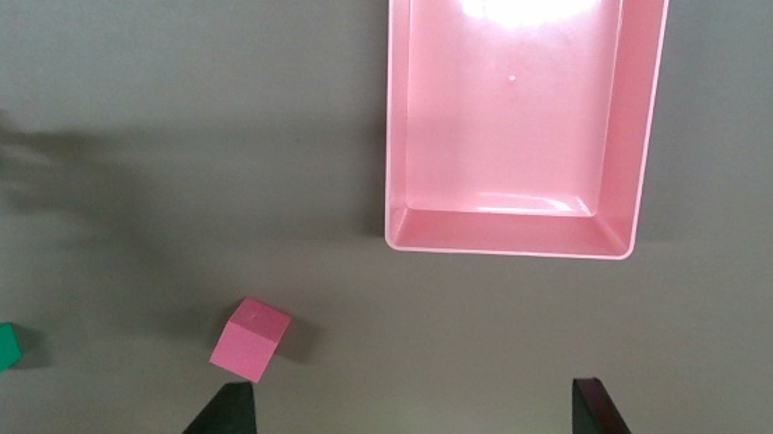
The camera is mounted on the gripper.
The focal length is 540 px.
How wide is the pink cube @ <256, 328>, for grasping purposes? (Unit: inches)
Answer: 2.4 inches wide.
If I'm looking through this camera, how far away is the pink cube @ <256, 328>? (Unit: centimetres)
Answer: Maybe 61.4 centimetres.
